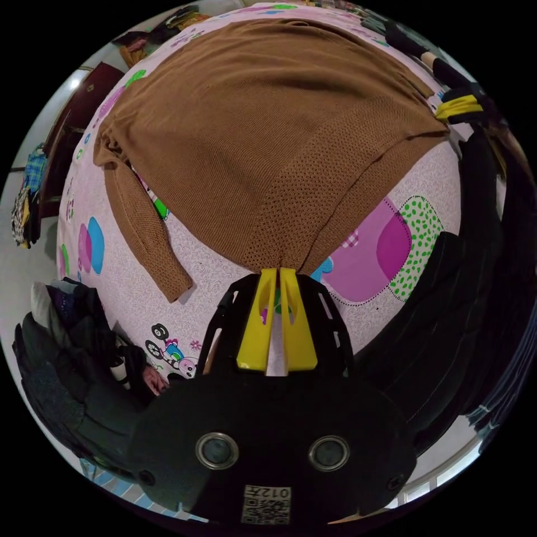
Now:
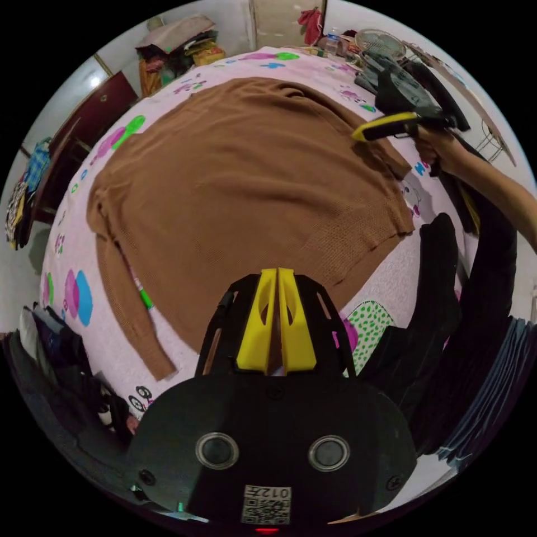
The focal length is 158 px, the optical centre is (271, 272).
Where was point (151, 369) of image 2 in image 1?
[166, 290]
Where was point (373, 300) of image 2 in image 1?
[422, 196]
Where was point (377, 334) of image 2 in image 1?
[430, 240]
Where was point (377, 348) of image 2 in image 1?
[431, 258]
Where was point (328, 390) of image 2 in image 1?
on the gripper
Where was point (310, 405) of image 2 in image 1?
on the gripper
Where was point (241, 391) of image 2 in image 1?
on the gripper
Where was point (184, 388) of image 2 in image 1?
on the gripper
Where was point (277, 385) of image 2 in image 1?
on the gripper
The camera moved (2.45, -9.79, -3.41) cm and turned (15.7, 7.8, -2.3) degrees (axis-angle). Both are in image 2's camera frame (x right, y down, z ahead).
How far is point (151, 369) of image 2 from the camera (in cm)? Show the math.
Same point in image 1: (166, 290)
Lens distortion: too large to triangulate
Depth ≈ 20.2 cm
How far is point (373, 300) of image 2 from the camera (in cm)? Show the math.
Same point in image 1: (422, 196)
Lens distortion: too large to triangulate
Depth ≈ 22.9 cm
